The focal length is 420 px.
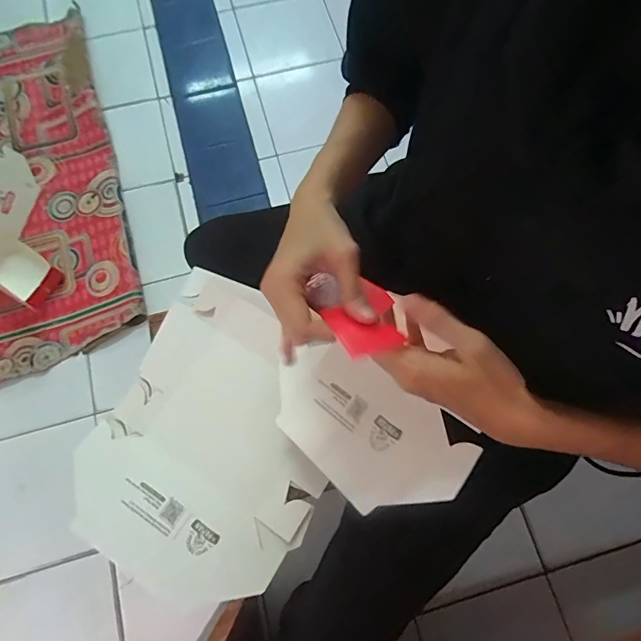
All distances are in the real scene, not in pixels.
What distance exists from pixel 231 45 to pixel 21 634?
173.3 cm

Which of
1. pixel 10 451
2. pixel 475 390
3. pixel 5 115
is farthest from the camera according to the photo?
pixel 5 115

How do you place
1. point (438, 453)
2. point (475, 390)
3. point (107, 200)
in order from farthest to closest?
point (107, 200) > point (438, 453) > point (475, 390)

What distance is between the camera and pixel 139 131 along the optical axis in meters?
1.285

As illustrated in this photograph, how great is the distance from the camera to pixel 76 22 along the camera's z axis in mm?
1430

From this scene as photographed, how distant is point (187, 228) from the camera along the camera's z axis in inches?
46.87

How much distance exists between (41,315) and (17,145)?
1.894ft

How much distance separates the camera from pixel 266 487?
1.756ft

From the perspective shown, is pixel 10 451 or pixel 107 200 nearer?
pixel 10 451

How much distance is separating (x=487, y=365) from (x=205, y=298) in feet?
1.399

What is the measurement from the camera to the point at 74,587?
91.8 cm

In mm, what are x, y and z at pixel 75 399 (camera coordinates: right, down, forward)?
(-616, 199, 1046)

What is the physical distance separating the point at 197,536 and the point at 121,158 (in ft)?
3.698

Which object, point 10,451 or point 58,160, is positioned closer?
point 10,451

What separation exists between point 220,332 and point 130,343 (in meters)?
0.589

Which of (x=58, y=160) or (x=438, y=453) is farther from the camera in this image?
(x=58, y=160)

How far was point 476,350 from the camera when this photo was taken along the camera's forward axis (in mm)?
281

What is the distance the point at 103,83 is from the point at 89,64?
0.526 ft

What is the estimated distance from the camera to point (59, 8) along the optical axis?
4.769 ft

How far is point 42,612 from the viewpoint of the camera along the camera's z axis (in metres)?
0.911

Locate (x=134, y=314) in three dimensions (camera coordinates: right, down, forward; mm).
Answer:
(-479, -16, 1074)

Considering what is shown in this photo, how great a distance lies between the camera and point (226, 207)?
1.230m

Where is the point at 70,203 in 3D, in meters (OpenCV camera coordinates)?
(-0.725, -0.339, 1.207)
